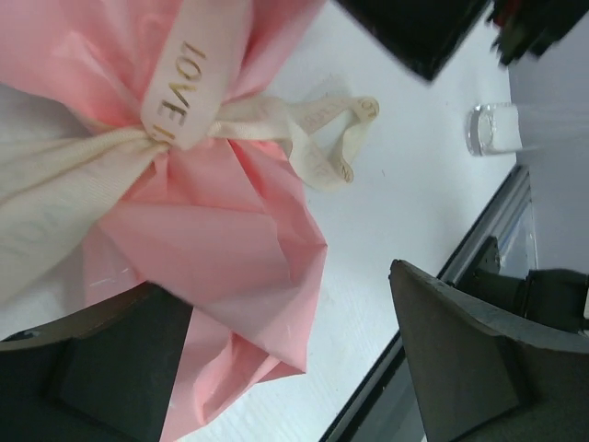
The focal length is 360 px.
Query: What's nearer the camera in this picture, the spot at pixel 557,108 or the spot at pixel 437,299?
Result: The spot at pixel 437,299.
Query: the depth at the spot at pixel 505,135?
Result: 50.7 cm.
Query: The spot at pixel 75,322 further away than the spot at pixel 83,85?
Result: No.
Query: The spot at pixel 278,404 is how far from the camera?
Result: 27.3 cm.
